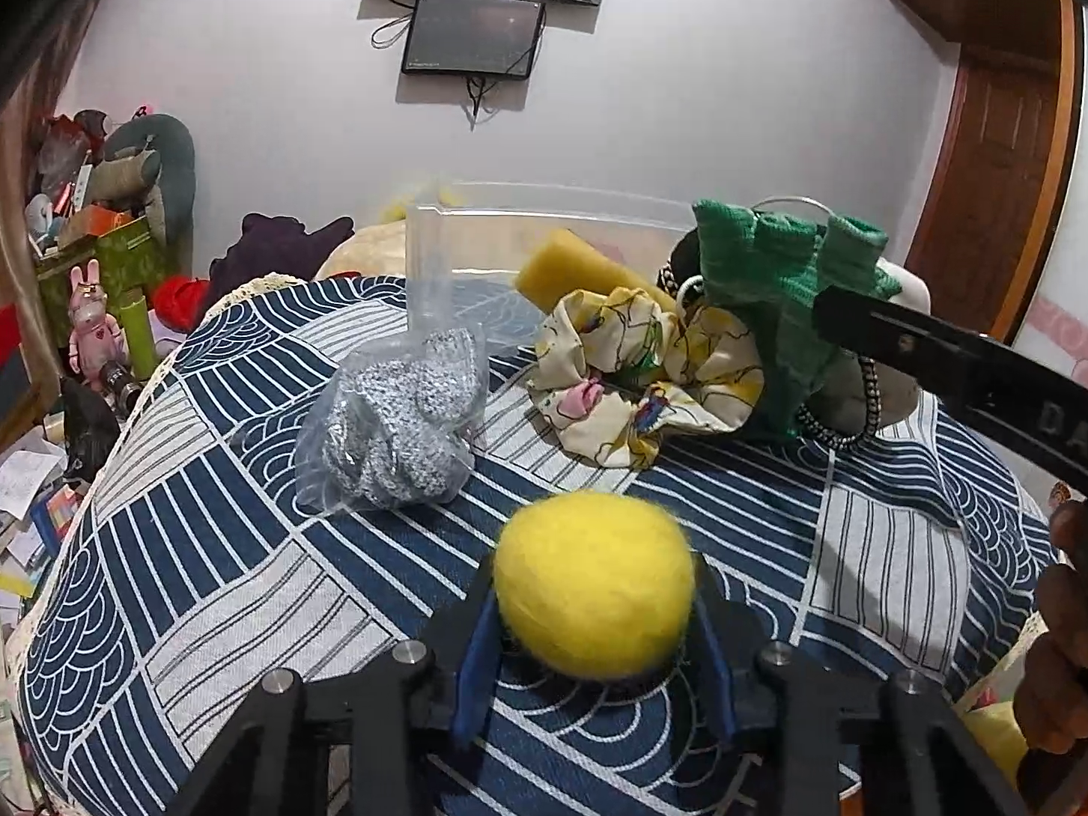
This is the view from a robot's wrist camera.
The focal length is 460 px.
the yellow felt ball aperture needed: 4.1 cm
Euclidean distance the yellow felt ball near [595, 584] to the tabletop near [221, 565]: 12.3 cm
